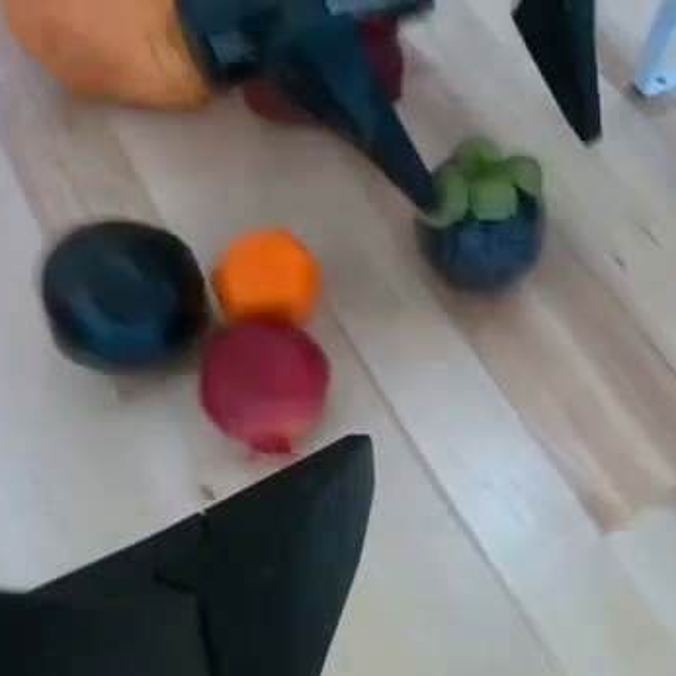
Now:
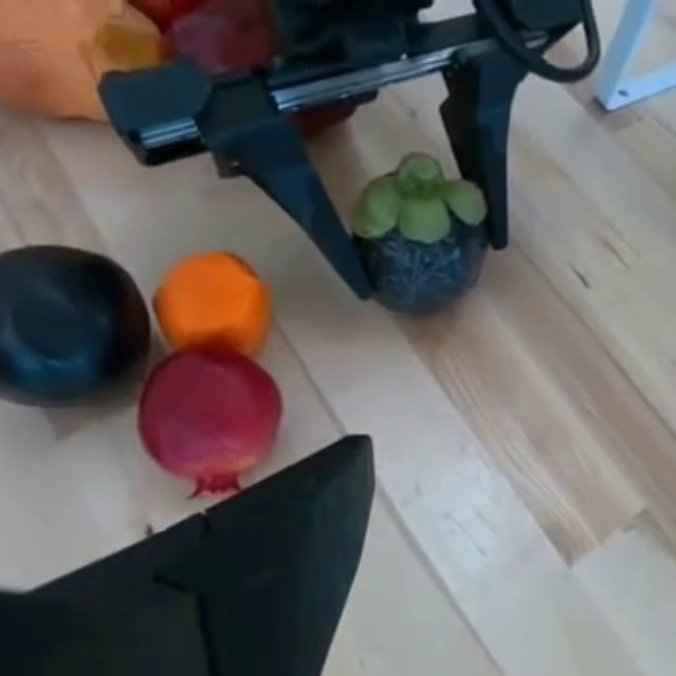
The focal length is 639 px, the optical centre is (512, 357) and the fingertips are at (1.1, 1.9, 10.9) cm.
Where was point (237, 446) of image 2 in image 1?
[289, 412]
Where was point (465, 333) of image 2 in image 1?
[505, 311]
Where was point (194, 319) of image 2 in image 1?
[250, 291]
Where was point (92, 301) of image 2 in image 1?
[159, 273]
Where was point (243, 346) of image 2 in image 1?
[294, 318]
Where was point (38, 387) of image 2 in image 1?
[109, 353]
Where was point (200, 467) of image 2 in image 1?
[255, 432]
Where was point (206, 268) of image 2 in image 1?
[262, 243]
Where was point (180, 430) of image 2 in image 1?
[237, 396]
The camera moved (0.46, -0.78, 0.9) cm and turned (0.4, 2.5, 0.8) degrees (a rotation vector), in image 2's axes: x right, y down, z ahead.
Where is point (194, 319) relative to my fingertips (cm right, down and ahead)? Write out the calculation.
Same point in image 1: (250, 291)
Lens distortion: small, but the point shifts too little to triangulate reliably
Depth by eye ≈ 23.2 cm
Right of the camera ≈ -11.7 cm
Down from the camera ≈ -1.4 cm
From the fingertips = (right, down, depth) - fingertips = (-11.7, -1.4, 23.2) - (1.1, 1.9, 10.9) = (-12.8, -3.3, 12.3) cm
Would closing now pinch that exact spot? no
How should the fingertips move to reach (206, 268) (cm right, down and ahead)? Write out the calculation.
Same point in image 1: (262, 243)
Lens distortion: small, but the point shifts too little to triangulate reliably
Depth by eye ≈ 24.1 cm
Right of the camera ≈ -11.7 cm
Down from the camera ≈ -3.4 cm
From the fingertips = (right, down, depth) - fingertips = (-11.7, -3.4, 24.1) - (1.1, 1.9, 10.9) = (-12.8, -5.3, 13.2) cm
Would closing now pinch that exact spot? no
